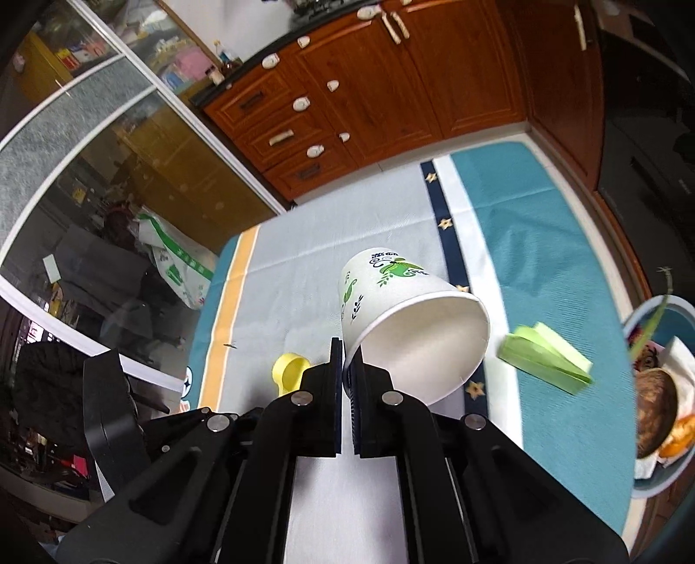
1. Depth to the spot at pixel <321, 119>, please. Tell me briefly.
It's about 94.6 cm away.
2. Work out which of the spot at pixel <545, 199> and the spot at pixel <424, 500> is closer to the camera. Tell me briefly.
The spot at pixel <424, 500>, I think.
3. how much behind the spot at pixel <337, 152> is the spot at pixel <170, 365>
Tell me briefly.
About 23.5 cm further away.
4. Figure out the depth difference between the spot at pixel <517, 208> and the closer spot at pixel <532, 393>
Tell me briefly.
Roughly 8.5 cm.
